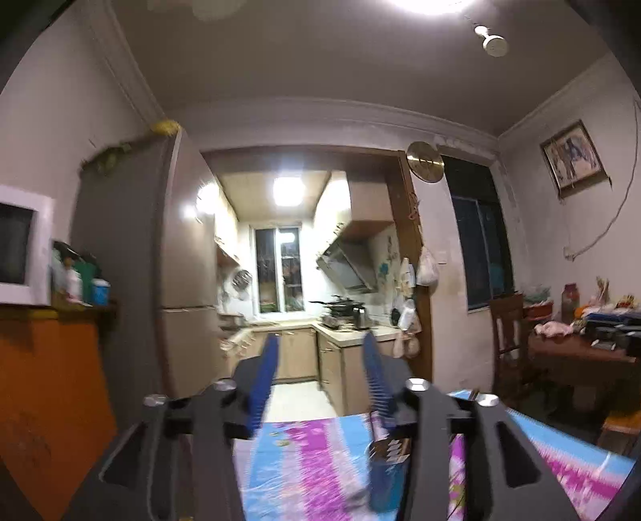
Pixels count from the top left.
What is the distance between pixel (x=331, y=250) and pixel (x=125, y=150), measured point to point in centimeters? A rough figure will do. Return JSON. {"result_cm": 221}
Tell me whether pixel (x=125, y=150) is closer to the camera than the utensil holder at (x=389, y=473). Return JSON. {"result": false}
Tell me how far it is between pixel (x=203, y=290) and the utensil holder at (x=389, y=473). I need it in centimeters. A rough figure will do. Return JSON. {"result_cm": 102}
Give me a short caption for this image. Gripper over a dining table facing a kitchen
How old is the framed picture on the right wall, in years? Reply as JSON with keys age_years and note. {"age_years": null, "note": "can't tell its age from a photo"}
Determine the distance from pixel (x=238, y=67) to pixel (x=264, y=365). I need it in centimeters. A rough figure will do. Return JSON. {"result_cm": 177}
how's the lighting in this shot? Ceiling lights are on and blown out, while the room's corners and edges are fairly dim.
